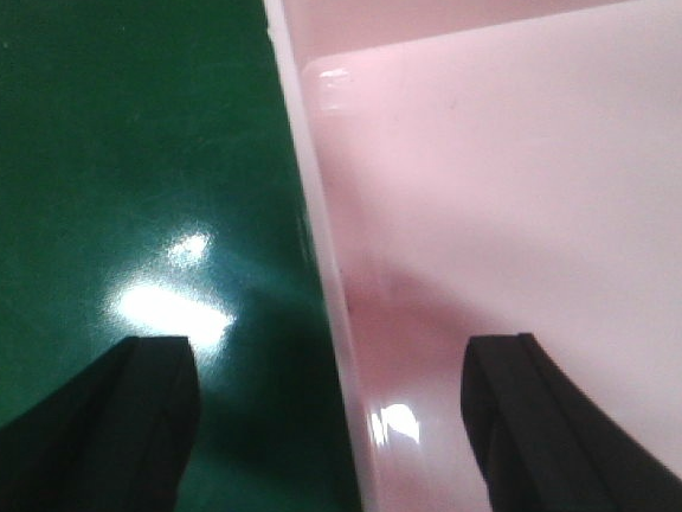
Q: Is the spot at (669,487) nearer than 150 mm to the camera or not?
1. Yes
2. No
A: 1
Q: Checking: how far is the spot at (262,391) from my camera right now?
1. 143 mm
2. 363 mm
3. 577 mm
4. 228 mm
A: 4
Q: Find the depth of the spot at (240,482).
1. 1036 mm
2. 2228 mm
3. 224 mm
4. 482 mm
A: 3
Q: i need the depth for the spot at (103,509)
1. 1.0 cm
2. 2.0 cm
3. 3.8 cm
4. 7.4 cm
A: 4
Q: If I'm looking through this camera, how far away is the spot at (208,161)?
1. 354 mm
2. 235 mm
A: 2
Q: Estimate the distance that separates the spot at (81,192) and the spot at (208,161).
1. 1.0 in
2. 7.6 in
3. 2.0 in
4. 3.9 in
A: 3
